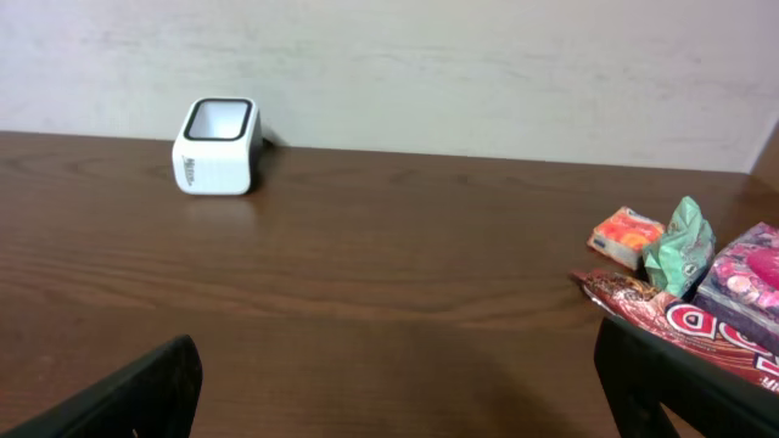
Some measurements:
The approach-axis offset between the TCP and the long red wrapper is 192 mm.
The distance separating the orange snack packet at <628, 230> from the fingertips is 393 mm.
The camera sees the green packet at <679, 254> at a depth of 340 mm.
Measured left/right from the fingertips, the long red wrapper sits 214 mm to the right.
